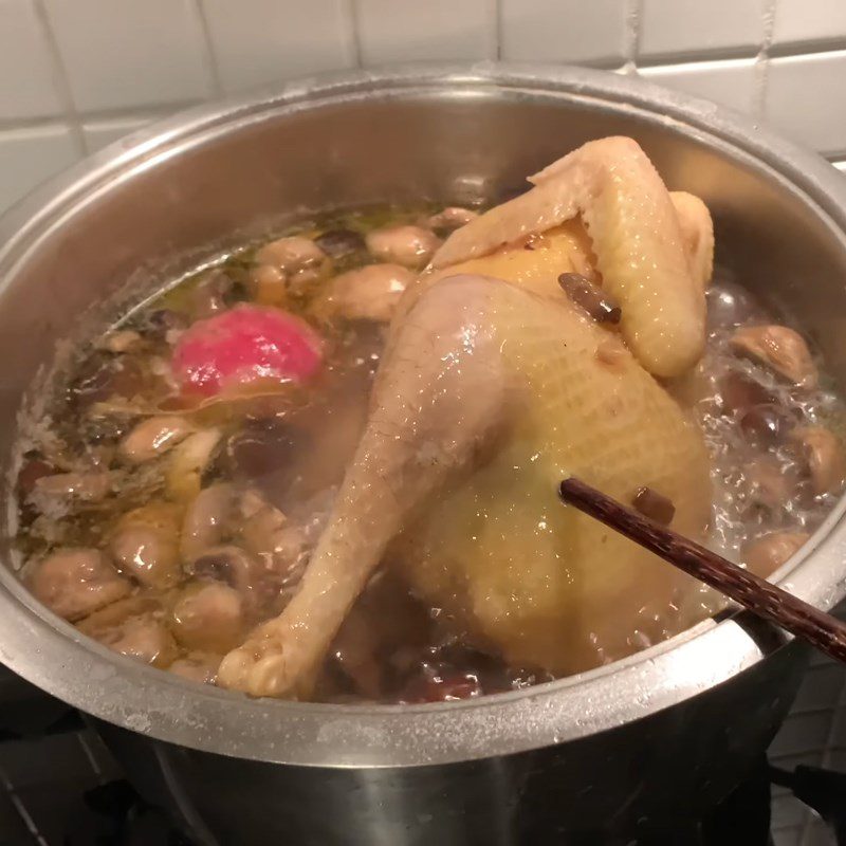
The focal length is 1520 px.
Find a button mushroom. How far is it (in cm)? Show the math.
Pixel: (76, 583)
Edge pixels: (26, 581), (131, 586)
Size in the image = √((131 - 26)² + (586 - 581)²) = 105 px
Actual size ≈ 3.3 cm
Distance = focal length × actual size / size in the image = 1520 × 3.3 / 105 = 47.8 cm
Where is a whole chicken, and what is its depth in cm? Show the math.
Pixel: (519, 430)
Edge pixels: (304, 697), (659, 181)
Size in the image = √((659 - 304)² + (697 - 181)²) = 626 px
Actual size ≈ 18.6 cm
Distance = focal length × actual size / size in the image = 1520 × 18.6 / 626 = 45.2 cm
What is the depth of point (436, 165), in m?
0.619
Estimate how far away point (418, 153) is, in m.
0.614
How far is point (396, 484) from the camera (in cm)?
43.9
